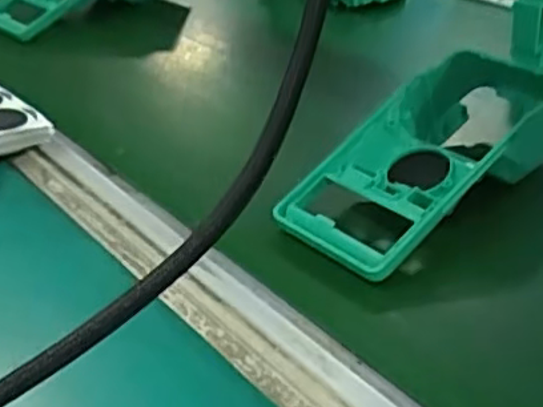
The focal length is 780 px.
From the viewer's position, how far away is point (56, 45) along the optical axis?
2.437 feet

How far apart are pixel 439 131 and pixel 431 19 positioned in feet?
0.847

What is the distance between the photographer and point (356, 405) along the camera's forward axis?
0.317m

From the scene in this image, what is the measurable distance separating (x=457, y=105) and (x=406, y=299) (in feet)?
0.553

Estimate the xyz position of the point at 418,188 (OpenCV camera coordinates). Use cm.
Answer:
(7.9, -0.8, 41.8)

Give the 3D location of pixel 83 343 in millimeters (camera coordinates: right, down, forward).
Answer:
(-41, 31, 173)

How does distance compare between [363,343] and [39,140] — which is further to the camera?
[39,140]

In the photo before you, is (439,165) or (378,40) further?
(378,40)

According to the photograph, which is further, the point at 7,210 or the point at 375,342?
the point at 7,210

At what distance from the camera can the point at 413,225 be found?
0.392 m

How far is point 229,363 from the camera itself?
33.9cm

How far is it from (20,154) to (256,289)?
215 millimetres

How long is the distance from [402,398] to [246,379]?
0.217ft

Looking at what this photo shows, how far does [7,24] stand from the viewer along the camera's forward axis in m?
0.746

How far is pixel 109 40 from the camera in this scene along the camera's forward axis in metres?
0.752

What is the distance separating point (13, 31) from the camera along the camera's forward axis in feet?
2.439

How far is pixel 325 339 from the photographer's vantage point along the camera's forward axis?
35.7 cm

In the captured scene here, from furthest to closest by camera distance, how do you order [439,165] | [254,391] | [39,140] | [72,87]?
[72,87]
[39,140]
[439,165]
[254,391]

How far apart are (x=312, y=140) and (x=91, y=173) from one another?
190mm

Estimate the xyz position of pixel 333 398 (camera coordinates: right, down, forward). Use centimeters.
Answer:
(2.5, 8.0, 32.0)

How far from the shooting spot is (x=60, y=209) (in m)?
0.464

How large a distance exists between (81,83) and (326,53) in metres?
0.242

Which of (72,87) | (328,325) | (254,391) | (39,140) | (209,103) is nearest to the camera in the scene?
(254,391)
